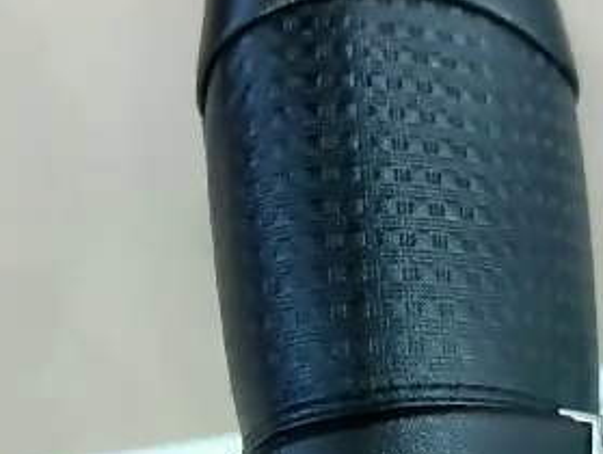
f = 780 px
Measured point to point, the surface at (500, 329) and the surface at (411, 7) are 5.4 cm apart.
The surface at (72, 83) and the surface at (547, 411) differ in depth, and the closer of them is the surface at (547, 411).
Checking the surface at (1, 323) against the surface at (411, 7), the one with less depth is the surface at (411, 7).
